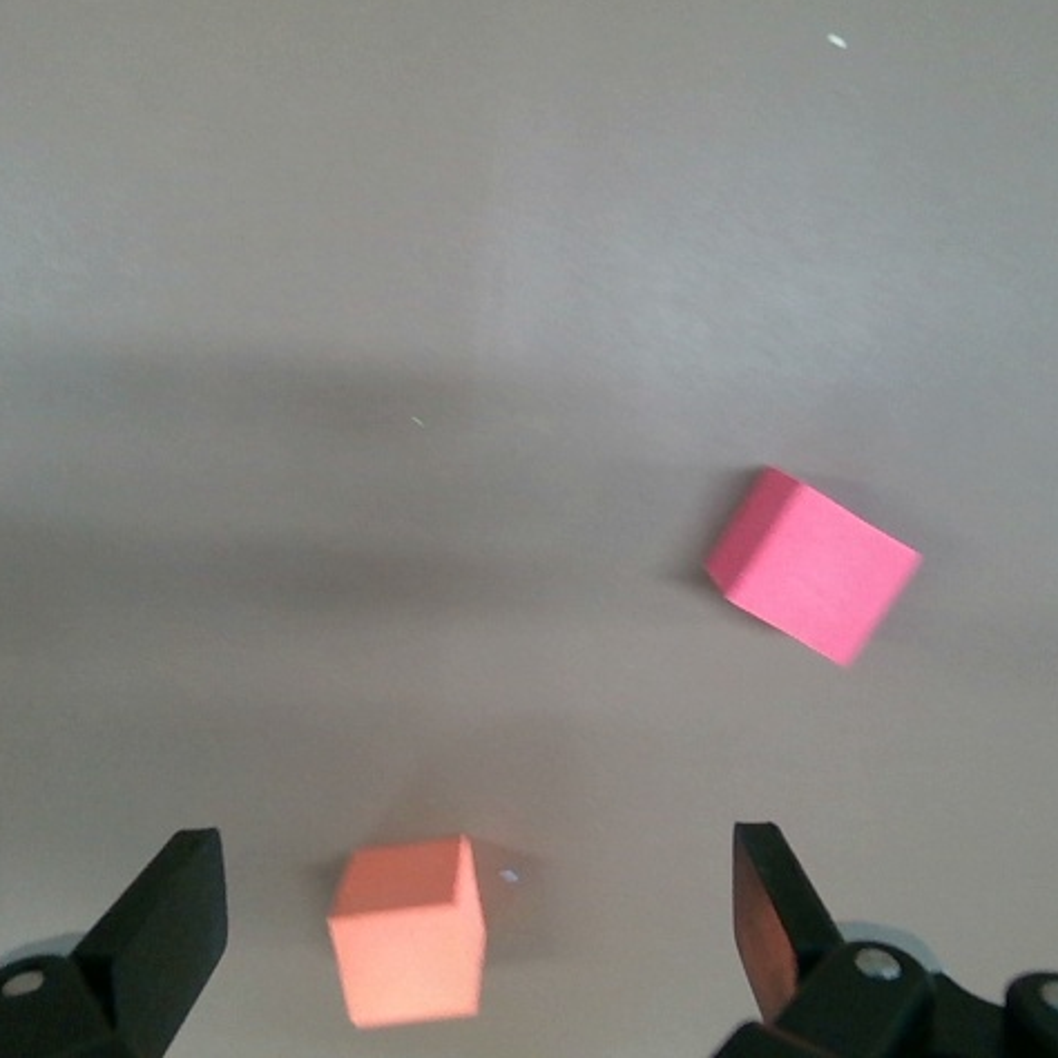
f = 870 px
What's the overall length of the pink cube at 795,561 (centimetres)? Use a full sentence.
From one end to the other, the pink cube at 795,561 is roughly 8.2 cm.
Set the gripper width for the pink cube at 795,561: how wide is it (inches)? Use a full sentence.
To fit around the pink cube at 795,561, the fingers should spread 2.3 in.
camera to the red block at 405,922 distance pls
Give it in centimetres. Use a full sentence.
Measured from the camera, the red block at 405,922 is 40.6 cm away.
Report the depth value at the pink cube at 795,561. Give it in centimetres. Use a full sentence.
The estimated depth of the pink cube at 795,561 from the camera is 37.2 cm.
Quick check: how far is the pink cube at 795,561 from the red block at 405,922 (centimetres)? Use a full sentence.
Measured in 3D, the distance from the pink cube at 795,561 to the red block at 405,922 is 24.7 cm.
